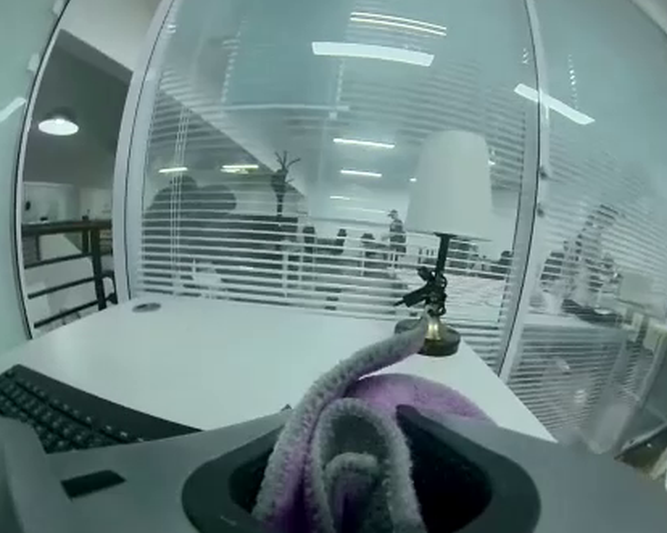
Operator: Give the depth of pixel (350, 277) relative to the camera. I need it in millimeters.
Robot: The depth is 562 millimeters.
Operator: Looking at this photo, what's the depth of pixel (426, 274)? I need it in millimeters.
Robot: Depth: 419 millimeters.
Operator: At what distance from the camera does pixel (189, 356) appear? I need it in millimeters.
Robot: The depth is 329 millimeters.
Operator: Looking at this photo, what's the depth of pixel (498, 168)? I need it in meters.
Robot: I'd say 0.496 meters.
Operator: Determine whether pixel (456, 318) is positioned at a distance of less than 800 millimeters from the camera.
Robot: Yep
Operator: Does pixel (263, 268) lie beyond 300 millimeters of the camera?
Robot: Yep
